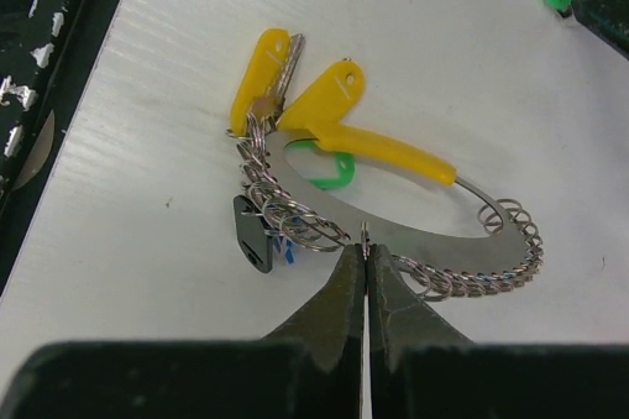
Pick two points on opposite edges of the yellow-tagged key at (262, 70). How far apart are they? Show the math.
Physical span ≈ 4.7 cm
Edge pixels: (237, 135), (280, 29)
Apparent span = sqrt((280 - 237)^2 + (135 - 29)^2) = 114 px
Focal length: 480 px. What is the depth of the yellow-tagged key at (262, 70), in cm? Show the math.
Depth = focal length * physical span / apparent span = 480 * 4.7 / 114 = 19.8 cm
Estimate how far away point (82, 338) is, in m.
0.20
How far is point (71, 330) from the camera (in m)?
0.20
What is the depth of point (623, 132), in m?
0.29
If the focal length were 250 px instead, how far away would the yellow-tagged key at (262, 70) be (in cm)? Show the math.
Depth = focal length * physical span / apparent span = 250 * 4.7 / 114 = 10.3 cm
